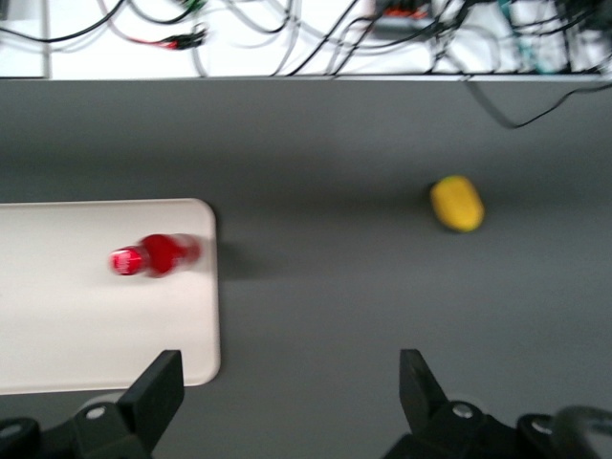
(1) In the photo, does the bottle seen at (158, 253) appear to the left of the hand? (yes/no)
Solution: yes
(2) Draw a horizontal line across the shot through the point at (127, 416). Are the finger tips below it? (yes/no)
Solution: No.
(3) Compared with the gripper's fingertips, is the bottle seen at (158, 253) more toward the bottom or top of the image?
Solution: The bottle seen at (158, 253) is closer to the top edge than the gripper's fingertips.
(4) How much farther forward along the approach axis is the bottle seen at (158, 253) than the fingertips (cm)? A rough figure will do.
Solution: The bottle seen at (158, 253) is 24 centimeters ahead.
